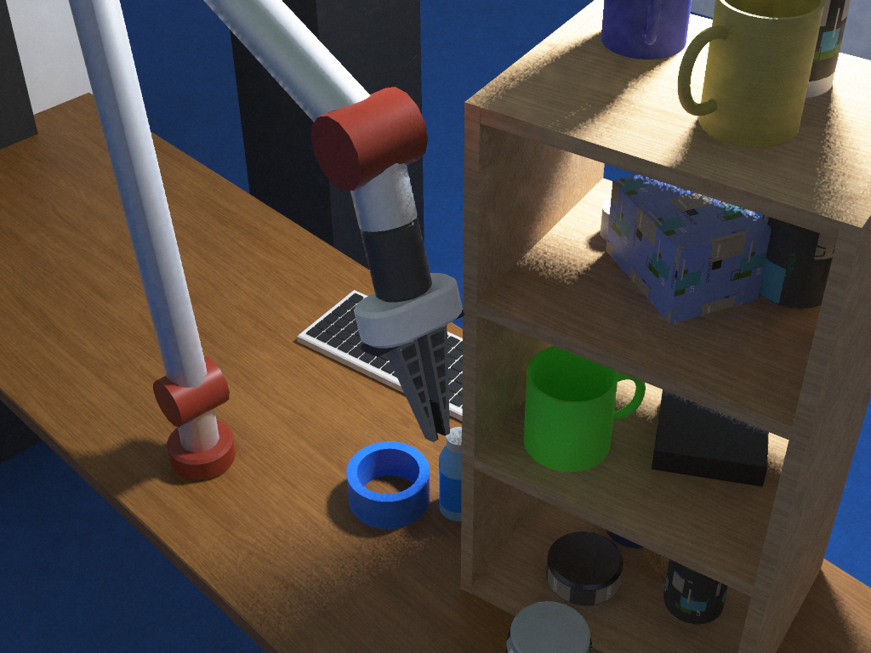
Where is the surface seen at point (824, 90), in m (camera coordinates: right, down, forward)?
(0.324, -0.196, 1.045)

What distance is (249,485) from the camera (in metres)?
1.567

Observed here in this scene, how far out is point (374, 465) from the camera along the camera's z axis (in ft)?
5.115

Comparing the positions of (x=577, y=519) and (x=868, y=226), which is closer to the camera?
(x=868, y=226)

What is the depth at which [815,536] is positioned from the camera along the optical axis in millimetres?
1304

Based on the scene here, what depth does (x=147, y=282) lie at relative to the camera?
1418 millimetres

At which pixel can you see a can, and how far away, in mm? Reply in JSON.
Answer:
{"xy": [584, 568], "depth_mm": 1397}

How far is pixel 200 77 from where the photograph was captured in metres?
3.766

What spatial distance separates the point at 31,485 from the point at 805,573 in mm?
1648

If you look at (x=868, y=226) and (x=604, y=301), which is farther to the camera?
(x=604, y=301)

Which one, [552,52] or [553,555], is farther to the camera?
[553,555]

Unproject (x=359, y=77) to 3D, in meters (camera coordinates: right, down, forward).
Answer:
(-0.149, -0.486, 2.451)

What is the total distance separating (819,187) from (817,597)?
2.153 feet

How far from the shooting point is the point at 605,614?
1.392m

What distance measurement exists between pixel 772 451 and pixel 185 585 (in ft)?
4.323

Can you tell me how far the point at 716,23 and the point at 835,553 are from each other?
5.307 feet

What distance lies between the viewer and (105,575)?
2.304 meters

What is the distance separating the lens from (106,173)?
2.128 meters
